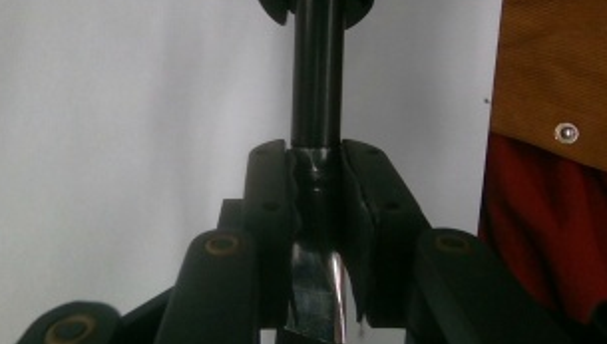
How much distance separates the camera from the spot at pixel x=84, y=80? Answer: Approximately 5.9 inches.
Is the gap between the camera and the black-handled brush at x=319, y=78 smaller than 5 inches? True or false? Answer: True.
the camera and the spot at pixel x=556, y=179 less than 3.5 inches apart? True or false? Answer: False.
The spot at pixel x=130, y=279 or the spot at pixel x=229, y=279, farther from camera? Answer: The spot at pixel x=130, y=279.
